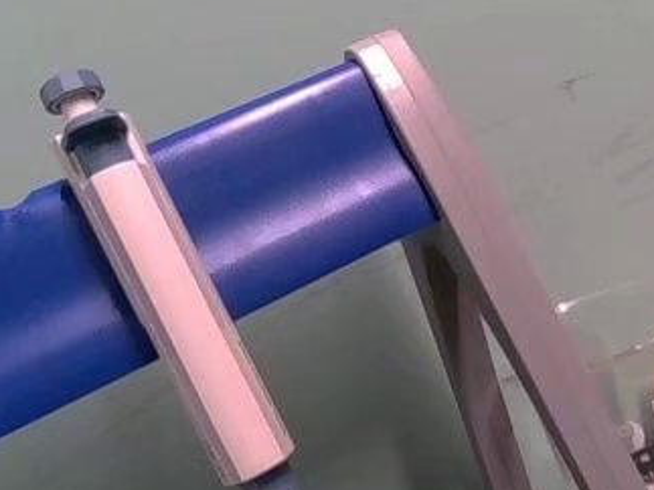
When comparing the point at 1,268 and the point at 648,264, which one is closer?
the point at 1,268

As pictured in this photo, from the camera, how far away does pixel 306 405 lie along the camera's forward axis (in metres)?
0.473

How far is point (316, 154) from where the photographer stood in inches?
11.49

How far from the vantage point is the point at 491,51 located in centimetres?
49.1

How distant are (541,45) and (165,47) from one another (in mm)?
229

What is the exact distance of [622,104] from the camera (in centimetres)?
51.4

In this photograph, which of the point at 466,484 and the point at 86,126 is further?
the point at 466,484

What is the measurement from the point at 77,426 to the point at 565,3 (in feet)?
1.257

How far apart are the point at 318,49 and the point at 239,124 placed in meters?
0.192

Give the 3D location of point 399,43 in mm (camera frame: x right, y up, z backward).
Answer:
(28, 77, -304)

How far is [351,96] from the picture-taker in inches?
11.78

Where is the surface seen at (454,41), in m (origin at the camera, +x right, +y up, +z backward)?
(0.078, 0.125, -0.485)

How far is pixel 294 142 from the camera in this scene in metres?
0.291

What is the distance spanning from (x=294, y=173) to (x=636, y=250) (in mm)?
322

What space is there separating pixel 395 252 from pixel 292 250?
0.201m

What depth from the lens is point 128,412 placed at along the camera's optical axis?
44.2cm

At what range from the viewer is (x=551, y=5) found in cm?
50.0

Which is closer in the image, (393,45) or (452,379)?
(393,45)

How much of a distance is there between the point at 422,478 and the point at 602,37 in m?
0.309

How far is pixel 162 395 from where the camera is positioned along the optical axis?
446 millimetres

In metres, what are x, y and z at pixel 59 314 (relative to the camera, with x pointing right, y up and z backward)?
(-0.082, -0.022, -0.263)
